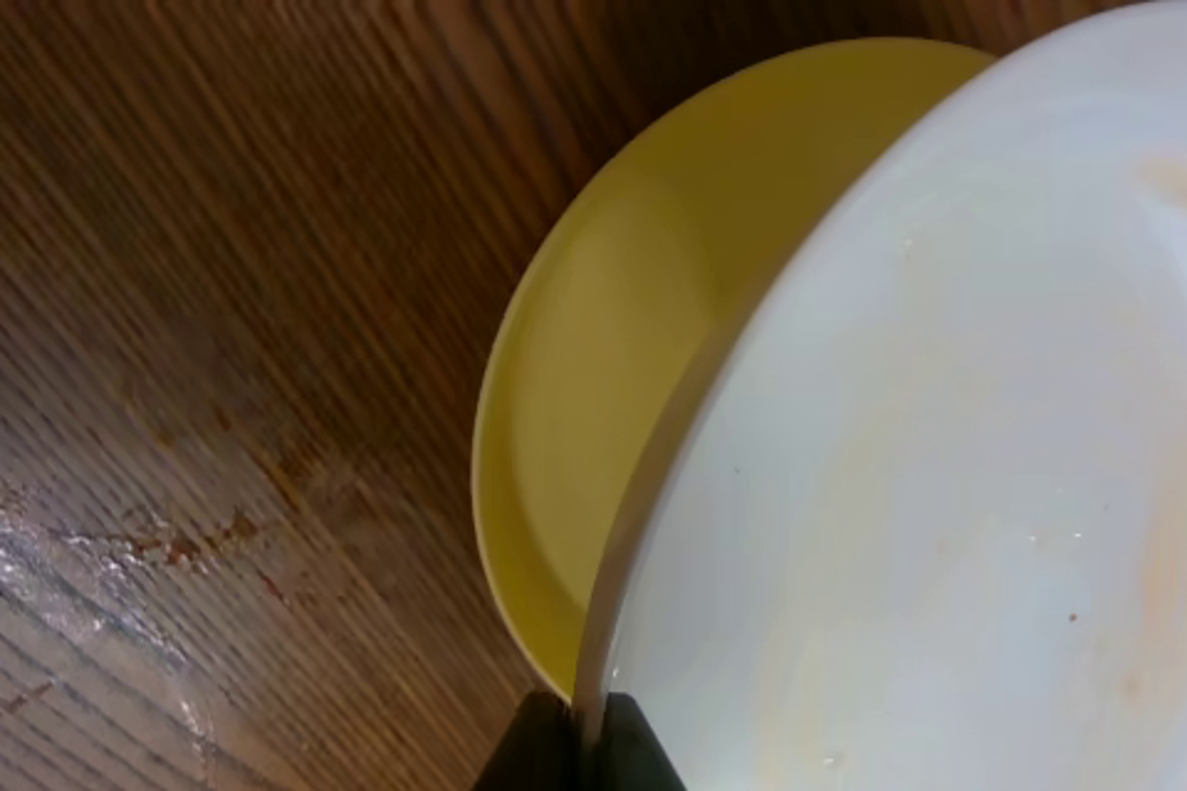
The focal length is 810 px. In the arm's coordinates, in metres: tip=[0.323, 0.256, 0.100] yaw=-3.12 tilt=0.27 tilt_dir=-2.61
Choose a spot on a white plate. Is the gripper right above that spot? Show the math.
White plate: pixel (985, 577)
Going straight down, the gripper lands at: (477, 468)
Gap right in the picture ≈ 0.055 m
Gap up in the picture ≈ 0.013 m (as if seen from straight overhead; perspective puts the point's pixel below the landing spot)
Picture right, in the arm's axes = (cos(yaw), sin(yaw)) = (cos(-3.12), sin(-3.12)) = (-1.000, -0.022)
Picture up, in the arm's axes = (-sin(yaw), cos(yaw)) = (0.022, -1.000)
Move = gap right · picture right + gap up · picture up = 0.055 · (-1.000, -0.022) + 0.013 · (0.022, -1.000) = (-0.055, -0.014) m
Goal = tip + move = (0.323, 0.256) + (-0.055, -0.014) = (0.268, 0.242) m
Length of the move = √((-0.055)² + (-0.014)²) = 0.057 m
Lined up (within 0.02 m)? 0.057 ≥ 0.02, so no
